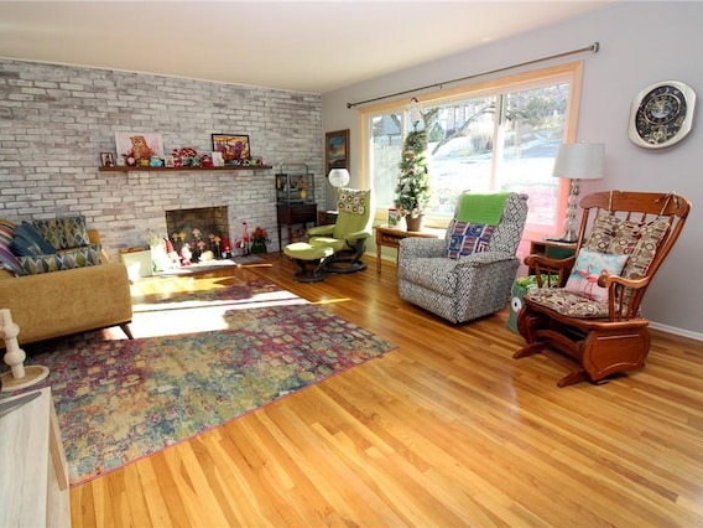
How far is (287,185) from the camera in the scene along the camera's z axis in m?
5.65

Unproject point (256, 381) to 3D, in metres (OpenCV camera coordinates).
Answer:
(-0.58, 0.71, 2.31)

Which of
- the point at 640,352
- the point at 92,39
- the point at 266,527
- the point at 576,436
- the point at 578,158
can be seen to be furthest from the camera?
the point at 92,39

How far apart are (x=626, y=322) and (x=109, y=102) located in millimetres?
5359

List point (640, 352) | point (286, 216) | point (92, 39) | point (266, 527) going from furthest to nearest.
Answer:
point (286, 216) → point (92, 39) → point (640, 352) → point (266, 527)

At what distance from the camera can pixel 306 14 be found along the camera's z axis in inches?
113

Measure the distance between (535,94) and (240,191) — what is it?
3.92 metres

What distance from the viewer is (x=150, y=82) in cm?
459

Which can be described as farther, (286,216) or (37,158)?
(286,216)

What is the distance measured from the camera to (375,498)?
1.48 metres

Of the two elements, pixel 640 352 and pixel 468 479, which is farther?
pixel 640 352

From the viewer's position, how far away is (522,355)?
8.26 ft

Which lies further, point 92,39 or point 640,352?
point 92,39

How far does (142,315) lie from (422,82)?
3.83 meters

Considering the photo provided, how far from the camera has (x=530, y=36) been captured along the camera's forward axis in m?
3.36

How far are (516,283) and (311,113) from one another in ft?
14.6

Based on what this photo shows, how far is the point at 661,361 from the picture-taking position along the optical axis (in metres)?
2.44

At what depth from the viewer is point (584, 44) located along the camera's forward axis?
3030 mm

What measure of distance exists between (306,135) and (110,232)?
3105 mm

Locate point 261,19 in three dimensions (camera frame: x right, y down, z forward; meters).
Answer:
(-0.70, -1.91, 2.97)

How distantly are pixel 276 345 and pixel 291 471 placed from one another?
1224 mm

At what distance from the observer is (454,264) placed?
3016 mm

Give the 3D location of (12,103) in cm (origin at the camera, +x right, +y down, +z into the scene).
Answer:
(-348, -165, 390)
